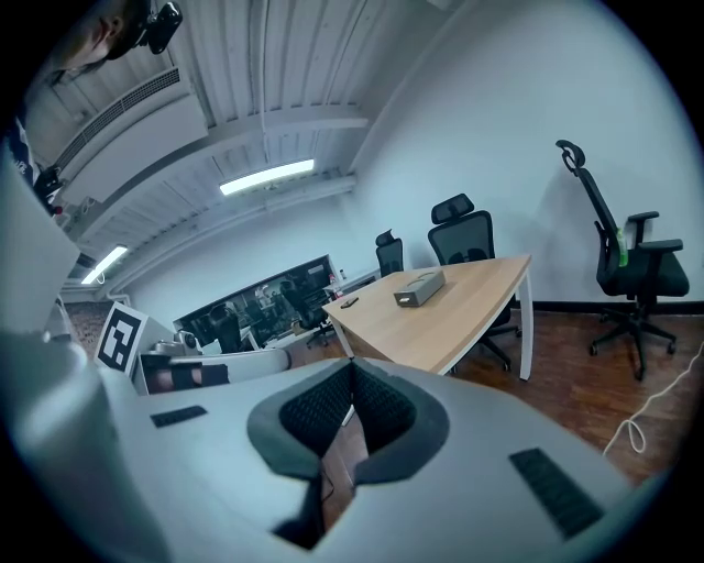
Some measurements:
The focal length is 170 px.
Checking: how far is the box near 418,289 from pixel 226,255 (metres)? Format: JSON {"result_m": 3.51}
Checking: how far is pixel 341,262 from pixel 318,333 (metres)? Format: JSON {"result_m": 1.51}
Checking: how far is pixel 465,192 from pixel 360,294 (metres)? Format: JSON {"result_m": 1.41}
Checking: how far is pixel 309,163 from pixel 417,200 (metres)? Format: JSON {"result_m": 1.43}
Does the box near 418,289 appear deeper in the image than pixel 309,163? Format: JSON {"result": false}
